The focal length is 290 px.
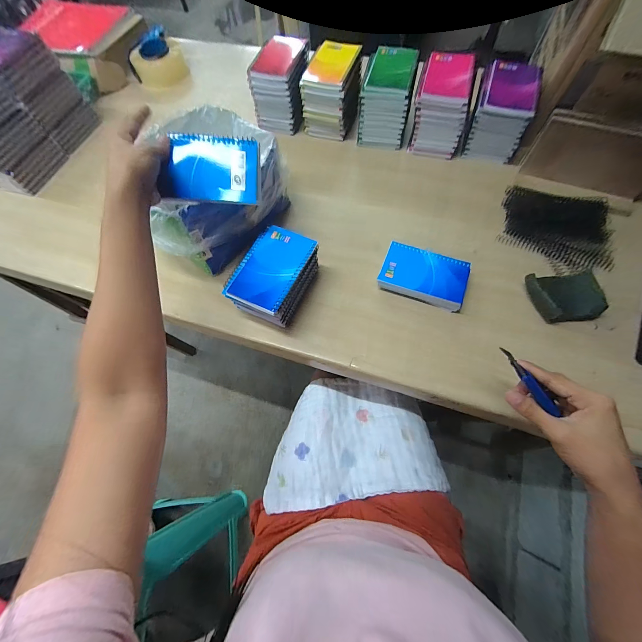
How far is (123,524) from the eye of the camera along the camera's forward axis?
19.6 centimetres

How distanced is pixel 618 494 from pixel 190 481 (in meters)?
1.365

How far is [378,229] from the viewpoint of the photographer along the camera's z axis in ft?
1.740

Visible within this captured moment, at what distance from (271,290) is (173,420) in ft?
4.006

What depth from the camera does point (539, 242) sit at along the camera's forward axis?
50.5 cm

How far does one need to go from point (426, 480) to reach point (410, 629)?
322 millimetres

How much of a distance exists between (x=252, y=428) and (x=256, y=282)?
1.057m

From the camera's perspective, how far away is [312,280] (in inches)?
19.41

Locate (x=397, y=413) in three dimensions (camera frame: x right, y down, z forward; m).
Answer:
(0.148, 0.179, 0.557)

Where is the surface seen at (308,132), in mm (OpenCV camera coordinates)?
(-29, -437, 665)

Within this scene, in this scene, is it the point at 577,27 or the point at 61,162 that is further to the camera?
the point at 61,162

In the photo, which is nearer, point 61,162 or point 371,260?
point 371,260

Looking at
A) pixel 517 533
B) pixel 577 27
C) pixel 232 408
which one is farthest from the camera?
pixel 232 408

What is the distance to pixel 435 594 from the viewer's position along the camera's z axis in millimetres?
209

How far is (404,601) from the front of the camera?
205 mm

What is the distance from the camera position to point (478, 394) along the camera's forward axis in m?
0.402

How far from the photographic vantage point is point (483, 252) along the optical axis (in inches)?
19.61

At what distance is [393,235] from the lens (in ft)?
1.714

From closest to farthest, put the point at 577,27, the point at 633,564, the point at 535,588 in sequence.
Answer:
1. the point at 633,564
2. the point at 577,27
3. the point at 535,588

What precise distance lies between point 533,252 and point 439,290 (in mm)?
204

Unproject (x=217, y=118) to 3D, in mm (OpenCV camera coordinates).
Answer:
(-181, -355, 501)

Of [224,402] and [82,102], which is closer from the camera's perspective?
[82,102]

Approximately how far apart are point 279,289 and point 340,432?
1.018 ft
